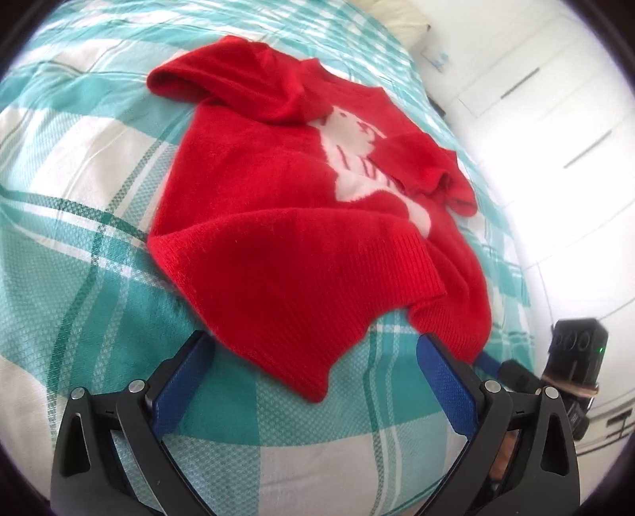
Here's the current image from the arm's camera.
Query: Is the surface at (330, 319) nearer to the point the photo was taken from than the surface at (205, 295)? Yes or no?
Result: no
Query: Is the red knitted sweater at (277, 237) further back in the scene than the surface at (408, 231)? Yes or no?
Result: no
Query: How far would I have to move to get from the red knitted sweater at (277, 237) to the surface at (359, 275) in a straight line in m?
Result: roughly 0.056 m
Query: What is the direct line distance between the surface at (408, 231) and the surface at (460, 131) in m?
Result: roughly 1.911 m
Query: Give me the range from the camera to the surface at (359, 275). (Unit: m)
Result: roughly 0.150 m
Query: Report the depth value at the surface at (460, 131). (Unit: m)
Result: roughly 1.429 m
